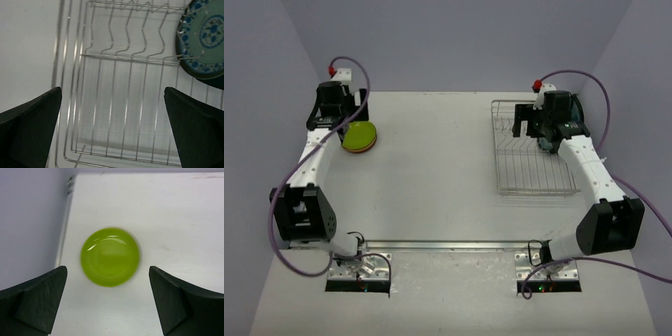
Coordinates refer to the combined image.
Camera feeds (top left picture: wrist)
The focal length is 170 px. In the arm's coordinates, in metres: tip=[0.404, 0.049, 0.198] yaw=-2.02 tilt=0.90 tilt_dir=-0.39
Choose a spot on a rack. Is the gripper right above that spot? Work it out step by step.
Rack: pixel (117, 90)
Spot straight below the gripper: (120, 81)
Gap right in the image ≈ -0.007 m
Gap up in the image ≈ -0.018 m
Image right, in the arm's axes = (cos(yaw), sin(yaw)) = (cos(-2.02), sin(-2.02)) = (-0.434, -0.901)
Image up, in the arm's axes = (-sin(yaw), cos(yaw)) = (0.901, -0.434)
Move = gap right × image right + gap up × image up = -0.007 × (-0.434, -0.901) + (-0.018) × (0.901, -0.434) = (-0.013, 0.014) m
New position = tip + move = (0.404, 0.049) + (-0.013, 0.014) = (0.391, 0.063) m
Distance to move = √((-0.013)² + 0.014²) = 0.019 m
Lined up (within 0.02 m)? 0.019 < 0.02, so yes
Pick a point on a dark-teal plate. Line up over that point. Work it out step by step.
Dark-teal plate: pixel (215, 31)
Spot straight below the gripper: (120, 81)
Gap right in the image ≈ 0.153 m
Gap up in the image ≈ 0.081 m
Image right, in the arm's axes = (cos(yaw), sin(yaw)) = (cos(-2.02), sin(-2.02)) = (-0.434, -0.901)
Image up, in the arm's axes = (-sin(yaw), cos(yaw)) = (0.901, -0.434)
Move = gap right × image right + gap up × image up = 0.153 × (-0.434, -0.901) + 0.081 × (0.901, -0.434) = (0.007, -0.173) m
New position = tip + move = (0.404, 0.049) + (0.007, -0.173) = (0.411, -0.124) m
Distance to move = √(0.007² + (-0.173)²) = 0.173 m
Already lined up (within 0.02 m)? 0.173 ≥ 0.02, so no
